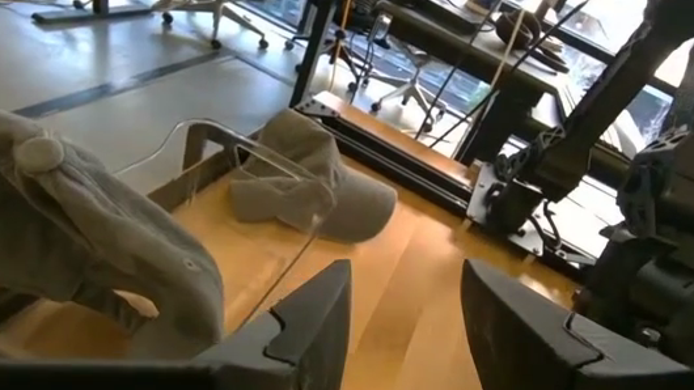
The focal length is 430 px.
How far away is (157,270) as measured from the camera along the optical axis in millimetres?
215

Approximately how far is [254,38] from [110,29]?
97.0 cm

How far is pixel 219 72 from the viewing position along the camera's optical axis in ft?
8.661

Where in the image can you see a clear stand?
(228, 151)

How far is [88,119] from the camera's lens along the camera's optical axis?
6.229ft

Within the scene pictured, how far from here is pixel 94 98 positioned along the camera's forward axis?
6.666ft

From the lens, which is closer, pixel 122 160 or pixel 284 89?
pixel 122 160

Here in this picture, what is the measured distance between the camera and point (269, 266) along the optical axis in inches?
17.67

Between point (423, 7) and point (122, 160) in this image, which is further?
point (122, 160)

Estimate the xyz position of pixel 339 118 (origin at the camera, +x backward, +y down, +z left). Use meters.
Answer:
(-0.728, -0.130, 0.011)

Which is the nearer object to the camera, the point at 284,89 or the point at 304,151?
the point at 304,151

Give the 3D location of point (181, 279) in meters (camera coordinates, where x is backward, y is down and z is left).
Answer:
(-0.211, 0.042, 0.081)

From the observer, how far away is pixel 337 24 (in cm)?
230.2

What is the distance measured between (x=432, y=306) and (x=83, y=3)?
306.7 cm

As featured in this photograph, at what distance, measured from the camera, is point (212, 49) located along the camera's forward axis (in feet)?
9.361

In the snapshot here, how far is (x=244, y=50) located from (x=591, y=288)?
2994 millimetres

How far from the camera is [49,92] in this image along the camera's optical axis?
1956 millimetres

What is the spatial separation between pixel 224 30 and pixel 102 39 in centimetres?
91.4
